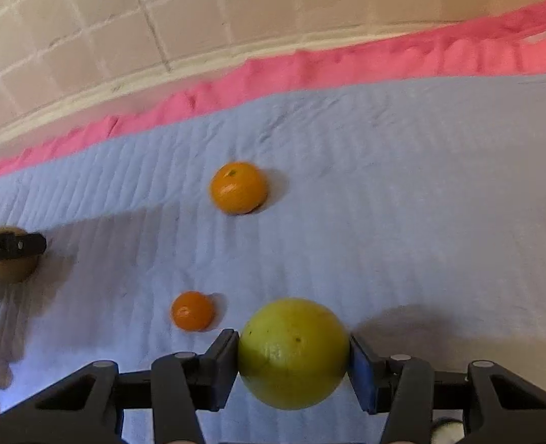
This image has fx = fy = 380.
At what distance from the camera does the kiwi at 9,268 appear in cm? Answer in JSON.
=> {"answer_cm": 26.7}
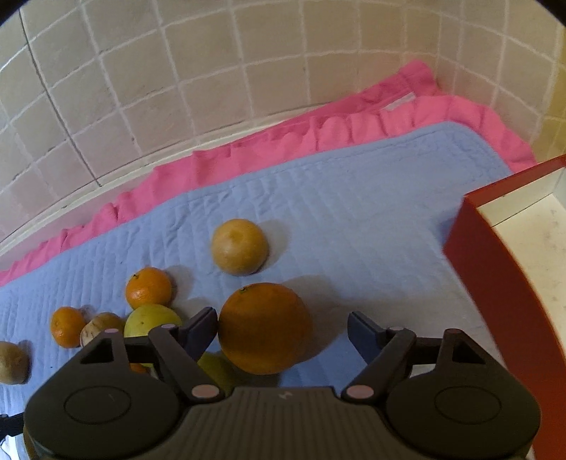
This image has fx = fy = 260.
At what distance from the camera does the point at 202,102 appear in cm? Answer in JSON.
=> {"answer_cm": 26.3}
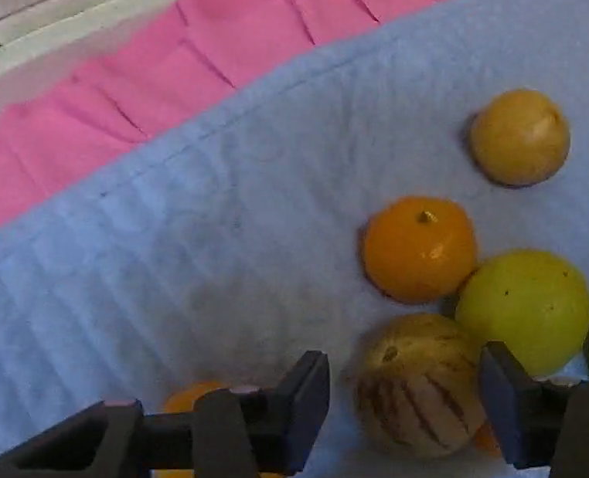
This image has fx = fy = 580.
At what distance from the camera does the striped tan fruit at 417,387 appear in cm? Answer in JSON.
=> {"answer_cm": 15.6}
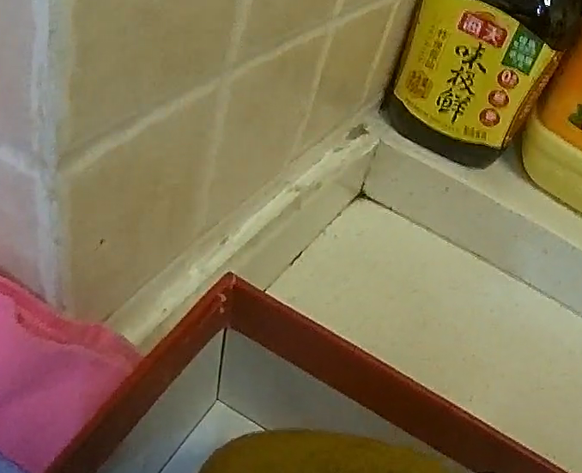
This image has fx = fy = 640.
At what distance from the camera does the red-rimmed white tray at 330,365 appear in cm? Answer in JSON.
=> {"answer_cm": 17.0}
